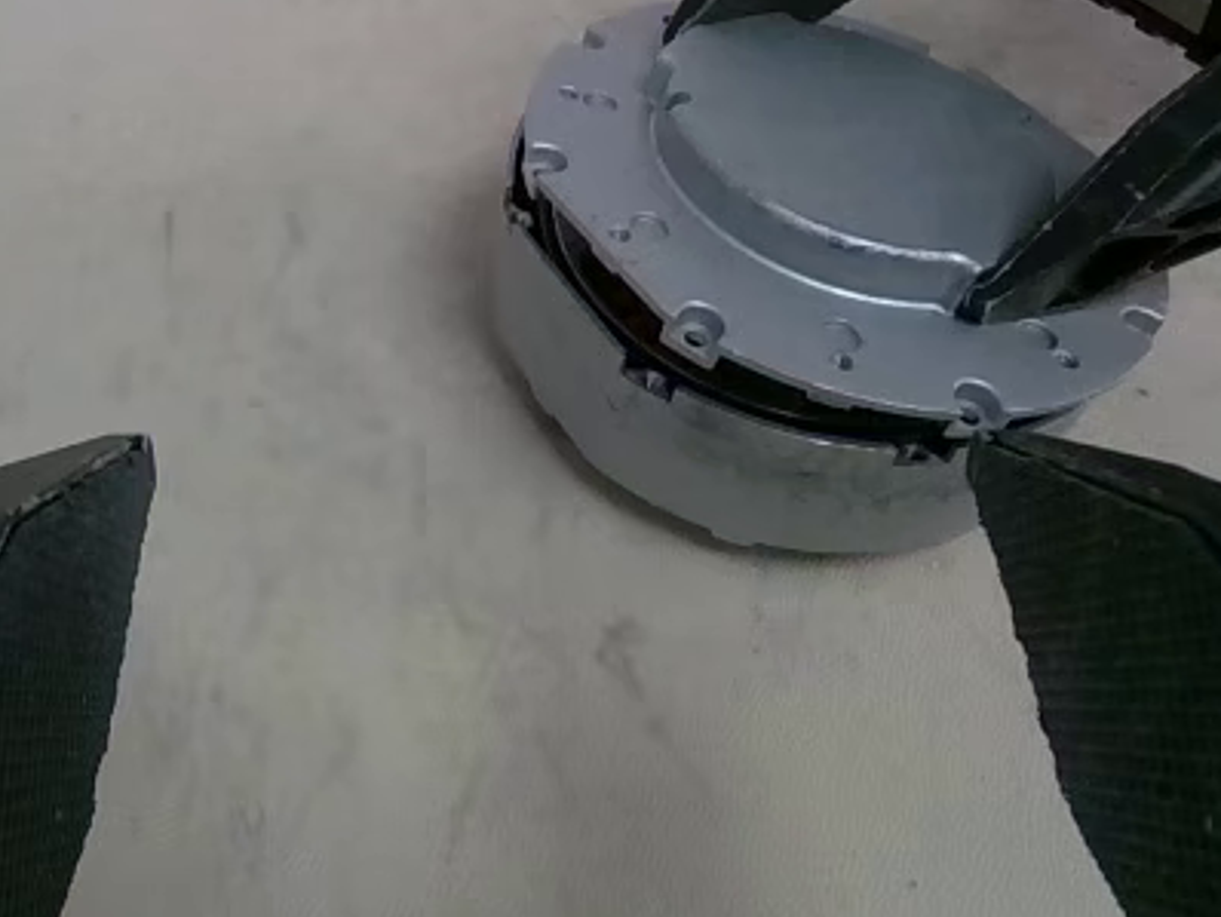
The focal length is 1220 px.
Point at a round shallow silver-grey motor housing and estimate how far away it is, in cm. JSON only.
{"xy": [765, 203], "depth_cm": 15.4}
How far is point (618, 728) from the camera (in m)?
0.149
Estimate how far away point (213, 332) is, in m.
0.183
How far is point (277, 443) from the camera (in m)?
0.172
